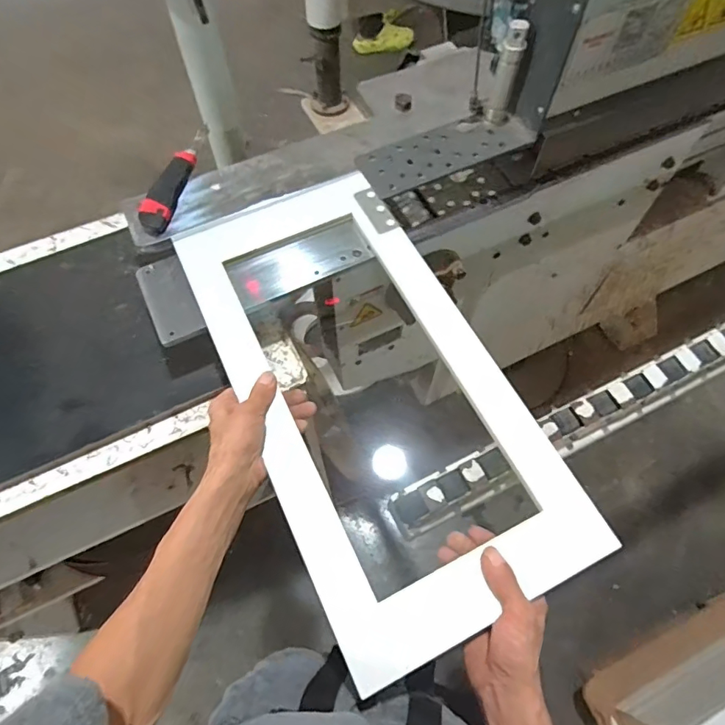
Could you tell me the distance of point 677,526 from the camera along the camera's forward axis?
137.7 centimetres

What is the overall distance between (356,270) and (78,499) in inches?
21.93

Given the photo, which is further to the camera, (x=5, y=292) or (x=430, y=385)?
(x=430, y=385)

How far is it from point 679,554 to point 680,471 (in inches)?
8.90

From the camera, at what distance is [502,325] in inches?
43.38

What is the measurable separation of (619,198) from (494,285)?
25.7cm

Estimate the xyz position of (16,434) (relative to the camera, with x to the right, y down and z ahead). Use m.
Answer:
(-0.428, 0.089, 0.611)

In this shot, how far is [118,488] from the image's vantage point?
79.7 centimetres

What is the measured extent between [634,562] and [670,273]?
80.4 cm

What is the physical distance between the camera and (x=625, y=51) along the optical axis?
1.913ft

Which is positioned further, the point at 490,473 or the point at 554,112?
the point at 554,112

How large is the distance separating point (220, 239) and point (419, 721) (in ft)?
1.90

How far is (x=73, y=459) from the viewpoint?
0.61 metres

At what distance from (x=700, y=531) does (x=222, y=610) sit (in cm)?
132.3

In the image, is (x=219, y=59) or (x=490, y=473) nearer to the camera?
(x=490, y=473)

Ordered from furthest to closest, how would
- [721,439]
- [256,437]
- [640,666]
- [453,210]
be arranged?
[721,439] → [640,666] → [453,210] → [256,437]

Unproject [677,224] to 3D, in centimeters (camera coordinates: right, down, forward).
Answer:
(71.8, -31.4, 112.4)

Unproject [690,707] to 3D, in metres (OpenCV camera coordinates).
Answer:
(0.654, 0.688, 0.983)

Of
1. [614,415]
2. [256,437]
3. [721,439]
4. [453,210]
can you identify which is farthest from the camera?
[721,439]

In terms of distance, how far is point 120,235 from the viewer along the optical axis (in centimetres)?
76.3

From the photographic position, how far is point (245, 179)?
2.280 ft

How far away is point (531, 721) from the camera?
40.1cm

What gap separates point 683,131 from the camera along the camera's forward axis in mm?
795
